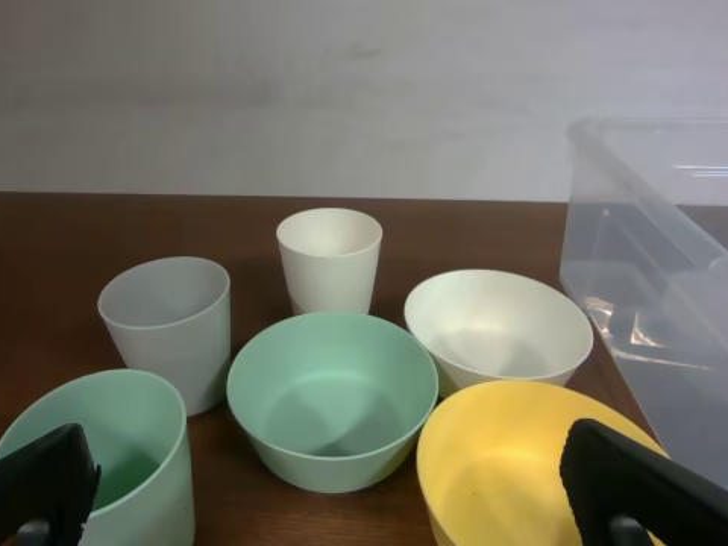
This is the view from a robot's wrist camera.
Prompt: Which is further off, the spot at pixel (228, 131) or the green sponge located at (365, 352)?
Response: There isn't a green sponge in this view.

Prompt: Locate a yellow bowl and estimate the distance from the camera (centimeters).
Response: (514, 457), 28.7 cm

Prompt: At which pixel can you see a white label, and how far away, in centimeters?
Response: I'd need a view that shows the white label, and this one doesn't.

